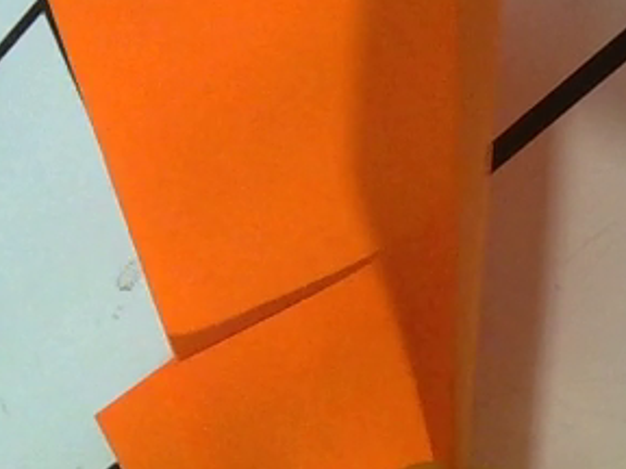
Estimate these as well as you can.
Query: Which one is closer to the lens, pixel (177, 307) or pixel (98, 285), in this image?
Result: pixel (177, 307)
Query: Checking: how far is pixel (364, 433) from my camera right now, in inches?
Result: Its depth is about 5.0 in.
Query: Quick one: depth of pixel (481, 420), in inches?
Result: Estimated at 4.8 in.
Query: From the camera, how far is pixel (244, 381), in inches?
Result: Close to 5.3 in.
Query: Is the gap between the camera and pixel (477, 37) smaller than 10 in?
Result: yes
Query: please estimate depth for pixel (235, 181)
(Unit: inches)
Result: 5.4 in or so.
